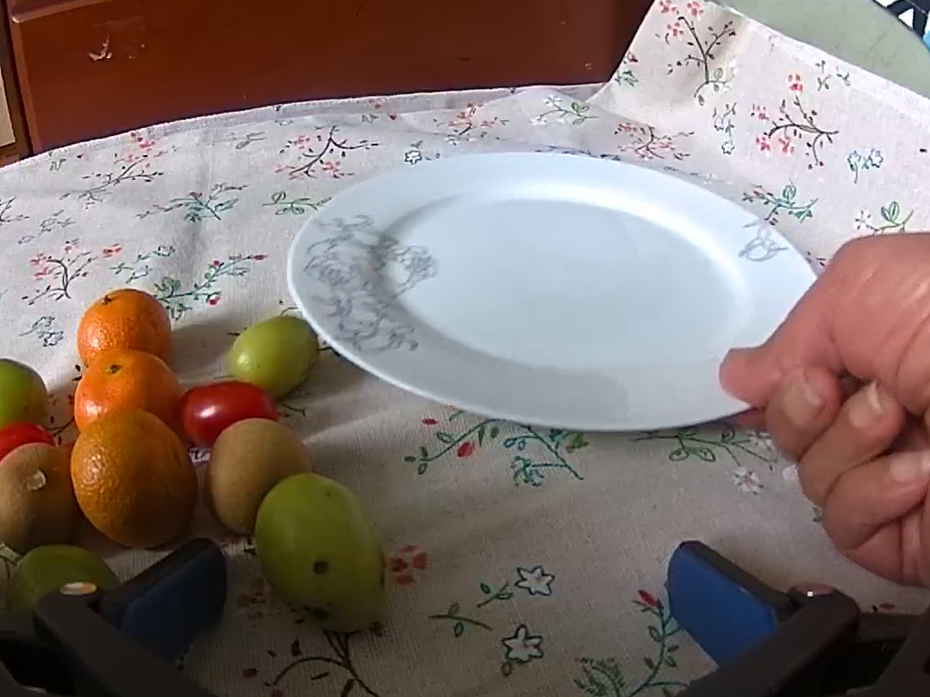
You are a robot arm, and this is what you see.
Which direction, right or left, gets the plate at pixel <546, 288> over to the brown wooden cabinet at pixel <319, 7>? Left.
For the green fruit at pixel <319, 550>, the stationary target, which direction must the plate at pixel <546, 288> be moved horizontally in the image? Left.
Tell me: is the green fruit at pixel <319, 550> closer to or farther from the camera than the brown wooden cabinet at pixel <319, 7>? Closer.
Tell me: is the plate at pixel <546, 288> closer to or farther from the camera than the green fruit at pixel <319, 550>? Farther.
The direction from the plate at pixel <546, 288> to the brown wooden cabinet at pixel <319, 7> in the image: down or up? Up.
